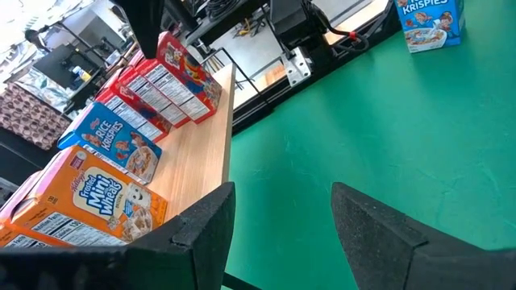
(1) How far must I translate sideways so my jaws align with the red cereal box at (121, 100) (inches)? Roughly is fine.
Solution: left: 9
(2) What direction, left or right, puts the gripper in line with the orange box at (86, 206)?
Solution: left
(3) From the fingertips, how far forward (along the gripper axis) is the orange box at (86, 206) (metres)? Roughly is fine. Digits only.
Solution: 0.10
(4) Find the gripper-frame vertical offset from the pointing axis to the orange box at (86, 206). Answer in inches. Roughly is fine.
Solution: down: 3
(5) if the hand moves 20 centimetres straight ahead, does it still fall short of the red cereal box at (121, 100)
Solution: Yes.
